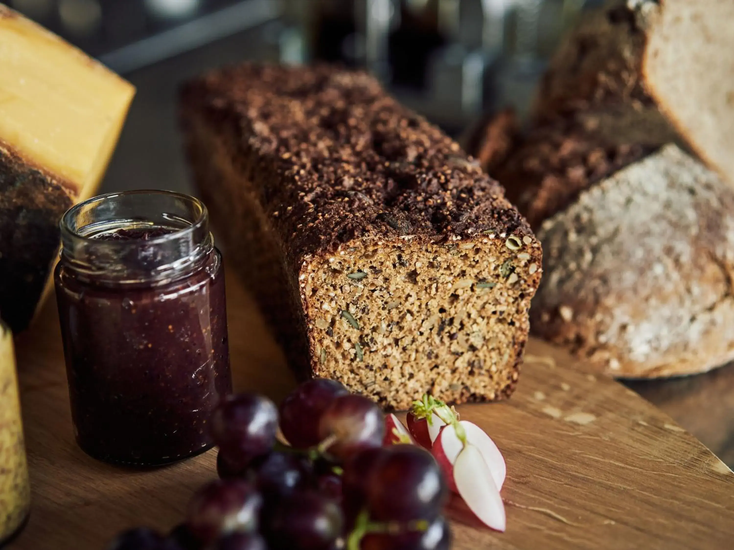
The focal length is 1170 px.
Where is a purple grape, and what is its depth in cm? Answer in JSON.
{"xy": [405, 485], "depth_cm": 37.1}
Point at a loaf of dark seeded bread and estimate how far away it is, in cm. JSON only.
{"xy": [363, 232], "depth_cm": 45.8}
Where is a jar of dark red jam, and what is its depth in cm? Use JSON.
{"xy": [142, 325], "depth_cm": 43.4}
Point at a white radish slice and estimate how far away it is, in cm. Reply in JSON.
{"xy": [478, 488], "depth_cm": 43.6}
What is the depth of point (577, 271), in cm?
54.3
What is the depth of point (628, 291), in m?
0.534
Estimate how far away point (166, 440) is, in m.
0.460
